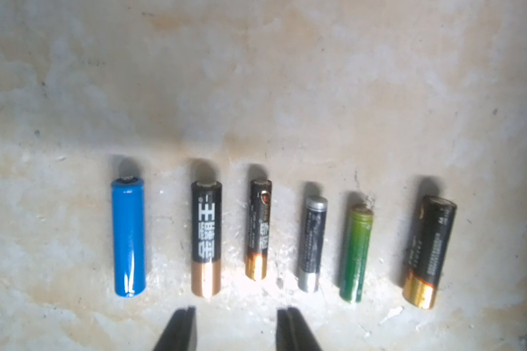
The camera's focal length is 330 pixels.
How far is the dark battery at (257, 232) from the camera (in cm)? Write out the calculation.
Actual size ≈ 4.5 cm
Opposite edges: (255, 280), (261, 179)
Size in pixels = √((261 − 255)² + (280 − 179)²) = 101 px
Depth = focal length × actual size / size in pixels = 330 × 4.5 / 101 = 14.7 cm
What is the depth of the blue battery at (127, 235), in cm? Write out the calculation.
Actual size ≈ 5.0 cm
Opposite edges: (127, 177), (129, 297)
Size in pixels = √((129 − 127)² + (297 − 177)²) = 120 px
Depth = focal length × actual size / size in pixels = 330 × 5.0 / 120 = 13.8 cm
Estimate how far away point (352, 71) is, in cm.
14.7
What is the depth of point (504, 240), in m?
0.17
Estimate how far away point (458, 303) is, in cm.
17.0
